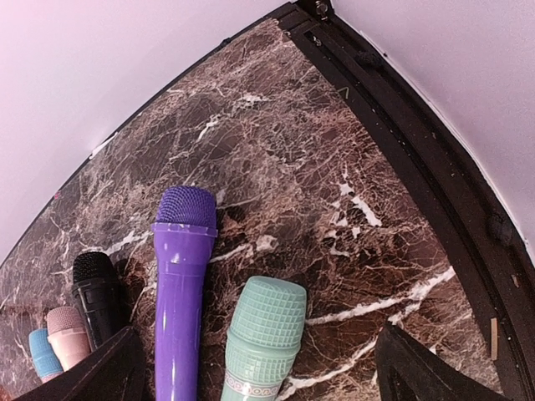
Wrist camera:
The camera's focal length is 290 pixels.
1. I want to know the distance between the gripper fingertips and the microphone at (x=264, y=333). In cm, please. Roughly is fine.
Looks like 5 centimetres.
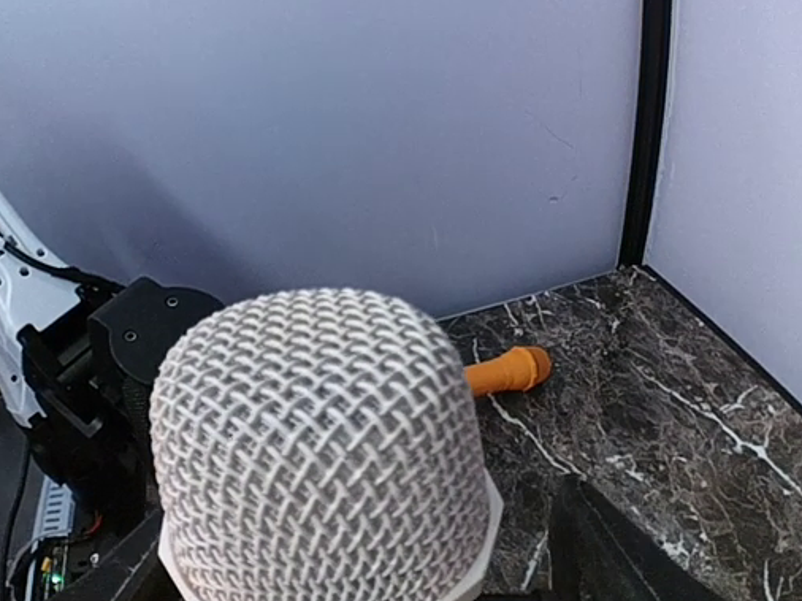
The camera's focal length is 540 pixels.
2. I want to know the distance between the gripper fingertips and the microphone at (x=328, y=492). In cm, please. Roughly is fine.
Looks like 4 centimetres.
